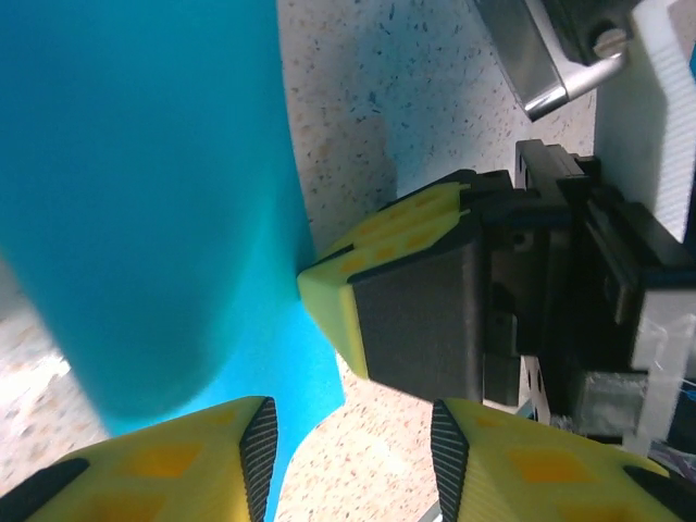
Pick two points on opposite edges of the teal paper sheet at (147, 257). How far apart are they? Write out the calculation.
Physical span: about 8.1 cm
Edge pixels: (20, 280), (308, 230)
Span in the image = sqrt((308 - 20)^2 + (280 - 230)^2) = 292 px
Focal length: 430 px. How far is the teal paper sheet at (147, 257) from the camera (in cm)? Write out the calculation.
Distance from the camera = focal length * physical span / span in the image = 430 * 8.1 / 292 = 11.9 cm
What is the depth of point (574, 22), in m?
0.082
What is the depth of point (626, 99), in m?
0.102
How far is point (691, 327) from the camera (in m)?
0.077
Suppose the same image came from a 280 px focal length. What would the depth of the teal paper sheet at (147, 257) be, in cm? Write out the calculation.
Distance from the camera = focal length * physical span / span in the image = 280 * 8.1 / 292 = 7.8 cm
